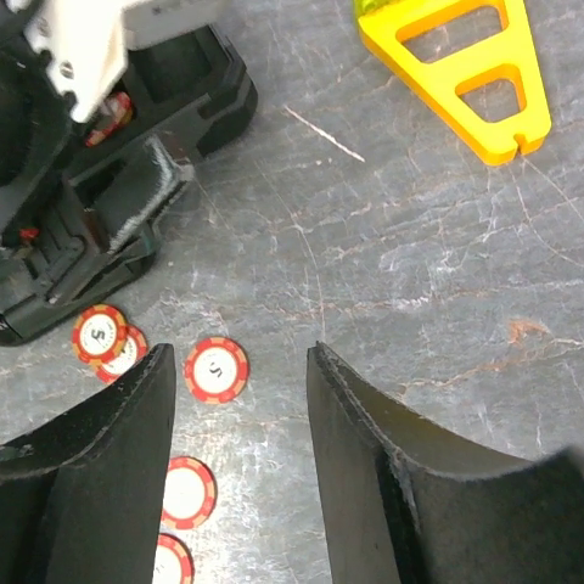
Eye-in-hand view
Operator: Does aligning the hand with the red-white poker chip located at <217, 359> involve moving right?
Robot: nope
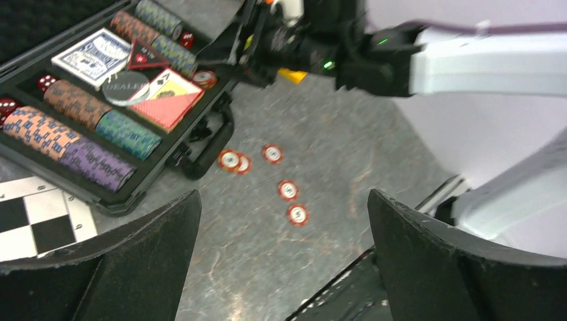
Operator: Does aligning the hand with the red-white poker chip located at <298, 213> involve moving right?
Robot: yep
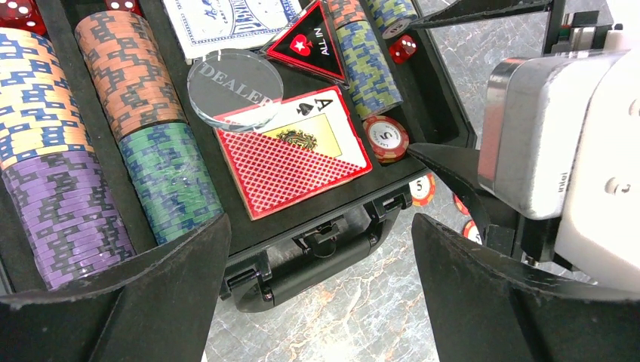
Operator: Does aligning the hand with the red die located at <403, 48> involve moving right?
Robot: yep
